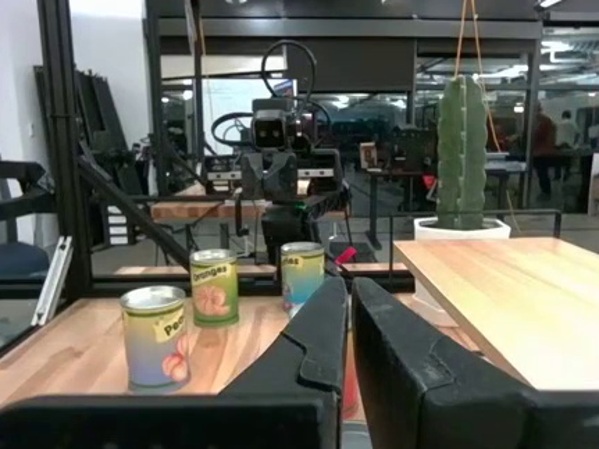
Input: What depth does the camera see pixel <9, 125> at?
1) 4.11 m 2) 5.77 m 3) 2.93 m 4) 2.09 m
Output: 3
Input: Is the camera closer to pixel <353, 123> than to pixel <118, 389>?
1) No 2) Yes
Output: 1
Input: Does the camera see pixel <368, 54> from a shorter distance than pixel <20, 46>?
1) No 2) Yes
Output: 1
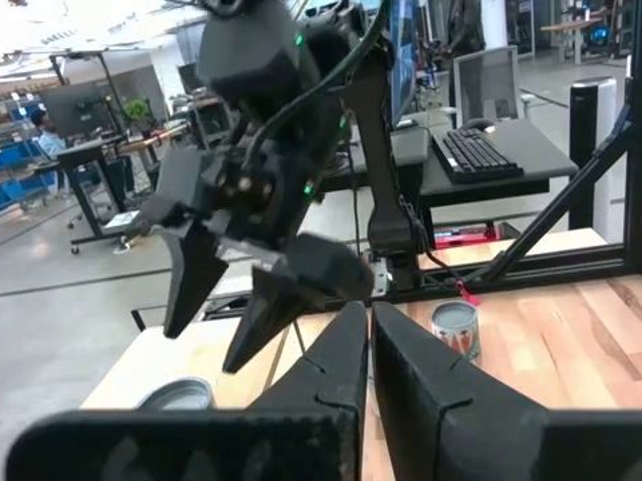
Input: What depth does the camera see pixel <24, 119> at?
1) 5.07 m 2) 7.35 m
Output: 1
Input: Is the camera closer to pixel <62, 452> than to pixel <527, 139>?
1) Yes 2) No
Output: 1
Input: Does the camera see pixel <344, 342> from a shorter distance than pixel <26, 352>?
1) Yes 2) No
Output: 1
